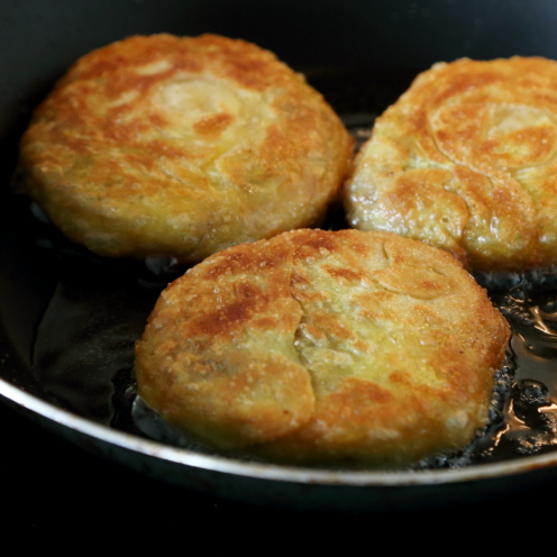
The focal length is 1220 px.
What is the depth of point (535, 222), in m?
0.39
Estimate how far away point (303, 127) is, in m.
0.42
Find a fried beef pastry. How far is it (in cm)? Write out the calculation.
Position in the image: (323, 350)
Endpoints: (138, 350), (505, 347)
Size in pixels = √((505 - 138)² + (350 - 347)²) = 367 px
True size ≈ 10.3 cm
Depth = focal length · true size / size in pixels = 1220 · 10.3 / 367 = 34.2 cm
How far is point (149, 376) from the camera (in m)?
0.34
